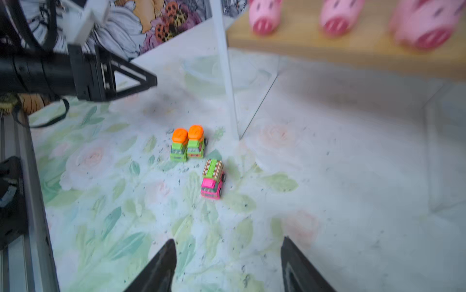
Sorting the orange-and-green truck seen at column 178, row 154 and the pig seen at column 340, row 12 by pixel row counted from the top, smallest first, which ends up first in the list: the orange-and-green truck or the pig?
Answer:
the pig
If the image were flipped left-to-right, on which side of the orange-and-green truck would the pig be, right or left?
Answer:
left
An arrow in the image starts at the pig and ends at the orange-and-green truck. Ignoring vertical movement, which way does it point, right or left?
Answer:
left
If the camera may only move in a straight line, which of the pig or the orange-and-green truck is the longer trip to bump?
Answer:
the orange-and-green truck
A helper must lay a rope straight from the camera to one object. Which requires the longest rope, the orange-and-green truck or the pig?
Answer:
the orange-and-green truck
